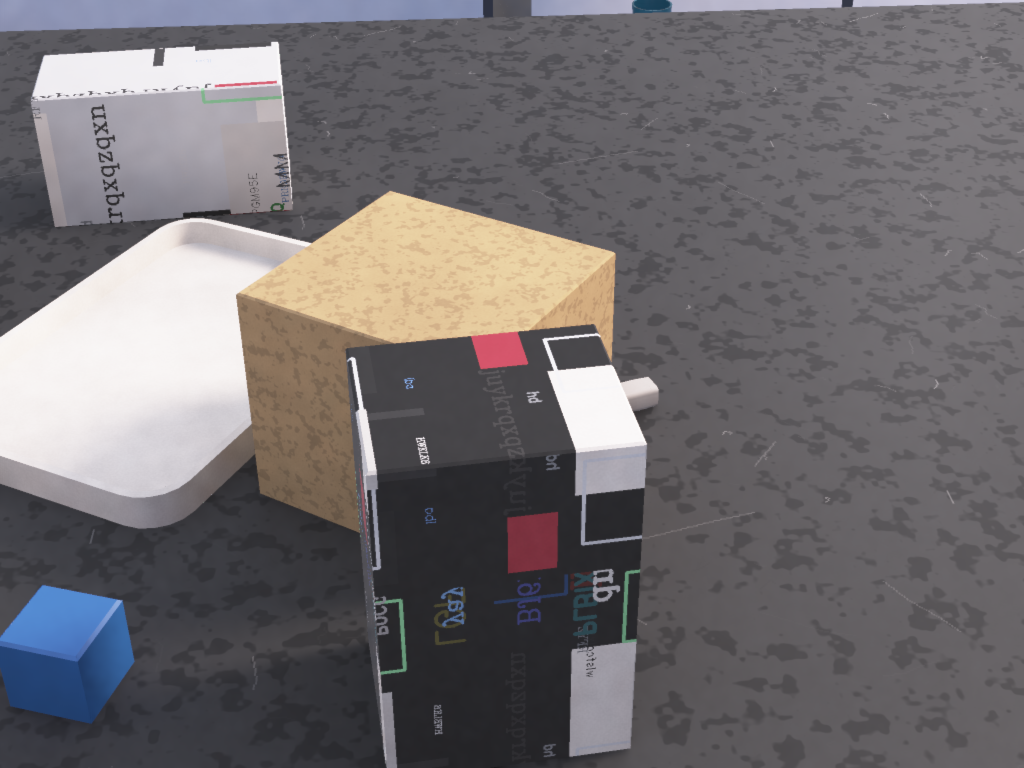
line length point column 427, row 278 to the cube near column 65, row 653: 18 cm
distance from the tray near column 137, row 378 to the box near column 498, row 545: 28 cm
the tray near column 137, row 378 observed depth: 65 cm
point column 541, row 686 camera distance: 46 cm
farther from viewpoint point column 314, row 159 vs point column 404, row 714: Point column 314, row 159
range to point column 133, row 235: 77 cm
